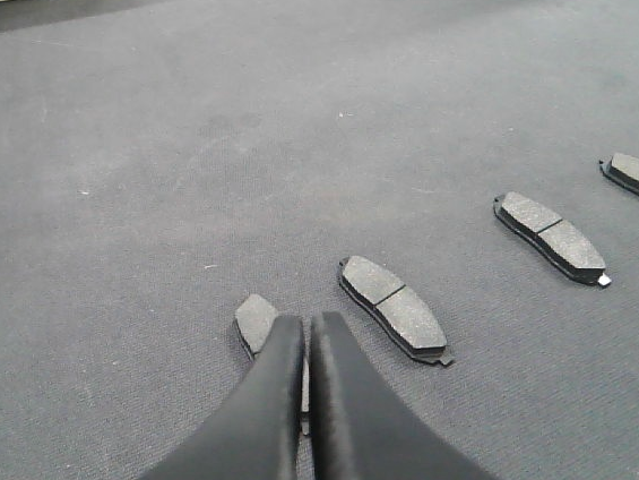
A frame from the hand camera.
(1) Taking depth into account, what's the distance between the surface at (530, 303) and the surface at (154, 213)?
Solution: 13.0 in
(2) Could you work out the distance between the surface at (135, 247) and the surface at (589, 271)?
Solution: 14.5 in
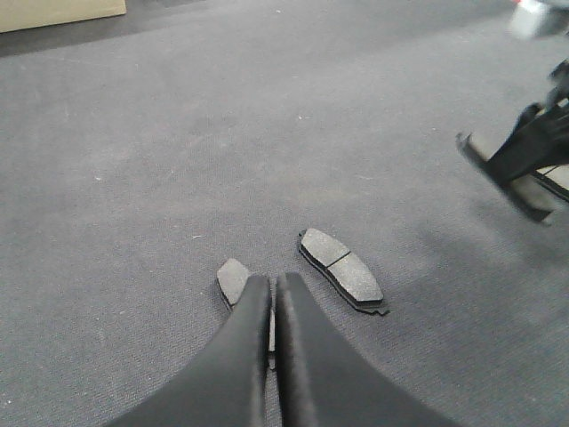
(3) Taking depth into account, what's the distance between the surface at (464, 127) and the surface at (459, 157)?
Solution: 2.9 in
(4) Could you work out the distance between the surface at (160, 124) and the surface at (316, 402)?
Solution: 23.4 in
